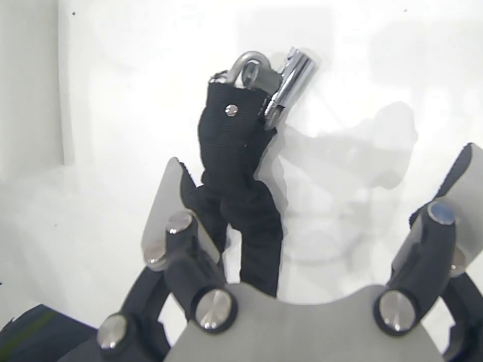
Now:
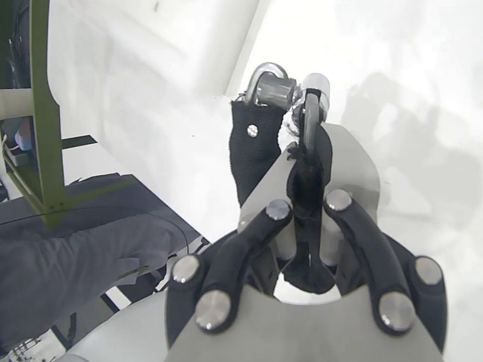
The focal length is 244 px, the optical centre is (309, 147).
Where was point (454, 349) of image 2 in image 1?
hidden
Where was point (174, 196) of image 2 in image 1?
[72, 304]
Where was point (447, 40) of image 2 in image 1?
[243, 13]
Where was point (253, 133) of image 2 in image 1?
moved
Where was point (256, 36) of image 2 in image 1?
[70, 87]
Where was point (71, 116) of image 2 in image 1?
out of view
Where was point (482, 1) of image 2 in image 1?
out of view
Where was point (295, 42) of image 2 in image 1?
[106, 77]
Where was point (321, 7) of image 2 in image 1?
[116, 31]
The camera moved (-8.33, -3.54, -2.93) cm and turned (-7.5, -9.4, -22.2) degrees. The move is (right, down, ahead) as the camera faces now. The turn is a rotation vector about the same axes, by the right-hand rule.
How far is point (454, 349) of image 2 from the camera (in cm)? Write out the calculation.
Match in image 1: hidden, so can't triangulate
Depth by eye ≈ 23.2 cm
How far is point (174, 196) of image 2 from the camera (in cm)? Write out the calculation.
Match in image 1: (72, 304)
Lens distortion: too large to triangulate
Depth by eye ≈ 36.6 cm
